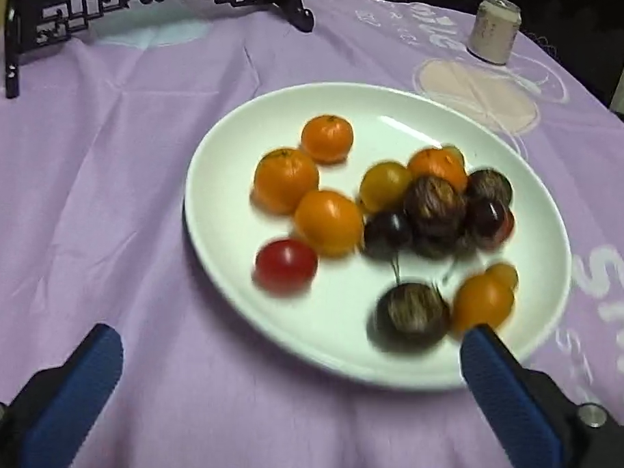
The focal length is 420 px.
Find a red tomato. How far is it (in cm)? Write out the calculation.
Pixel: (283, 262)
Edges: (255, 266), (317, 266)
Size in pixels = 317 - 255 = 62 px
Actual size: about 3.3 cm
Depth = focal length * actual size / size in pixels = 420 * 3.3 / 62 = 22.4 cm
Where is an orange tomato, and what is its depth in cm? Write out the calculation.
Pixel: (288, 175)
Edges: (257, 204), (307, 155)
Size in pixels = sqrt((307 - 257)^2 + (204 - 155)^2) = 70 px
Actual size: about 4.3 cm
Depth = focal length * actual size / size in pixels = 420 * 4.3 / 70 = 25.8 cm
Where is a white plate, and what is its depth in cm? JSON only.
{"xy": [322, 323], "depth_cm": 21.5}
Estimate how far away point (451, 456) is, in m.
0.173
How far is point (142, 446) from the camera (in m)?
0.161
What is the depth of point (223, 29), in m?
0.500
